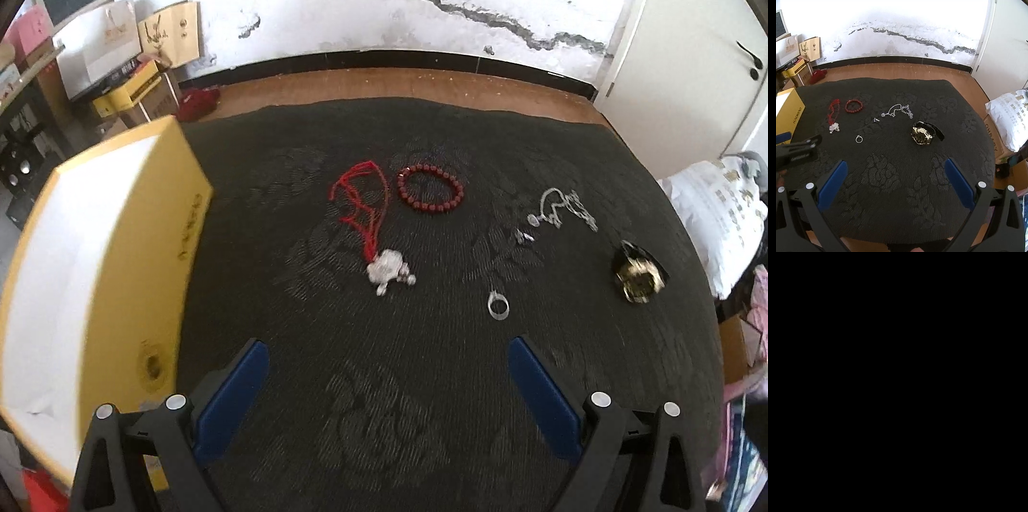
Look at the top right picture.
- farther from camera: pixel <808, 63> than the watch at <921, 133>? Return a boolean.
- true
- Give the depth of pixel <859, 113> relative to the camera. No need to be exact.
- 0.37 meters
- camera-to-pixel <842, 143> minus camera-to-pixel <932, 209>? No need to be exact.
- 0.08 meters
- Please tell me the depth of pixel <810, 52> as seen from the camera. No need to be exact.
- 0.99 meters
- Pixel <828, 54> is how far from the camera? No need to be exact.
- 1.24 meters
